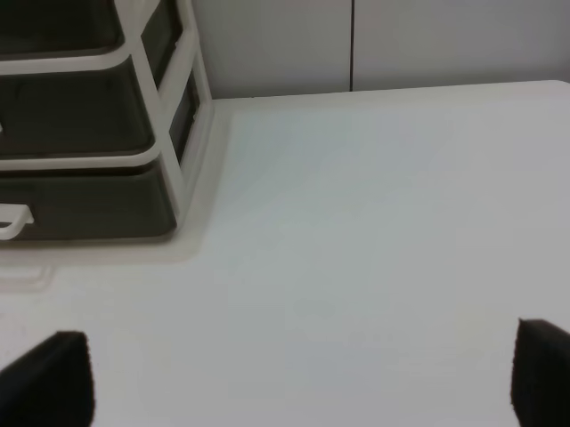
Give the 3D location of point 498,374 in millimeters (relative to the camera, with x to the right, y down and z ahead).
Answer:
(158, 115, 398)

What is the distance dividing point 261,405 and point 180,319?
106 mm

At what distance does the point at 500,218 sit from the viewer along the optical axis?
505mm

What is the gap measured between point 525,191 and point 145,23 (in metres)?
0.382

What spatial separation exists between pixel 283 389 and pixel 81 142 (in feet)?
0.828

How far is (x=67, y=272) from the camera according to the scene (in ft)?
1.655

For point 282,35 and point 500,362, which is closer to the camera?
point 500,362

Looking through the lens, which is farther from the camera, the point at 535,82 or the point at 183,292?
the point at 535,82

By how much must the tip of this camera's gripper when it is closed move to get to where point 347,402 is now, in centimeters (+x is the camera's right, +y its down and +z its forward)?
(4.2, 10.4, 27.3)

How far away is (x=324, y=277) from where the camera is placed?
474mm

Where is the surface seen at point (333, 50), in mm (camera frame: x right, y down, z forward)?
(64, -212, 684)

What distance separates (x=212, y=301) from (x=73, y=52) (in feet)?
0.738

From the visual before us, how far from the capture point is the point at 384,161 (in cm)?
57.8

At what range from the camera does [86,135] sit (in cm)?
43.2

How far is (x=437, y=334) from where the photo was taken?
1.395 ft

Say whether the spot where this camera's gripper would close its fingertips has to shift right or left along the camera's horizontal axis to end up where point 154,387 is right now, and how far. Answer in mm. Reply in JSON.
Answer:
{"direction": "left", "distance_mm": 104}

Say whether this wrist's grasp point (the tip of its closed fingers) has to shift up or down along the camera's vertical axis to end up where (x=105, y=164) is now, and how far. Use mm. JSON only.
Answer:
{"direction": "up", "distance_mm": 75}

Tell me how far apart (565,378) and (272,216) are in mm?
441

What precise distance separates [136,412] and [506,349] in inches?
11.10

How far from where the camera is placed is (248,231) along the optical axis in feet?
1.712

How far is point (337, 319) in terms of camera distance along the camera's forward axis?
44.2cm

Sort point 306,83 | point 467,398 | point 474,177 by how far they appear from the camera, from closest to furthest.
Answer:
1. point 467,398
2. point 474,177
3. point 306,83

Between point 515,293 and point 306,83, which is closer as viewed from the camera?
point 515,293

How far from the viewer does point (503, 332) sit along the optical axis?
0.422 m

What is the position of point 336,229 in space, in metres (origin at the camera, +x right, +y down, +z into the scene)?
(0.051, 0.012, 0.513)

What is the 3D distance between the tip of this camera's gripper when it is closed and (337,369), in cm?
30.6

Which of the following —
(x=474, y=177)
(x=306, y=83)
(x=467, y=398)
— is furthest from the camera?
(x=306, y=83)
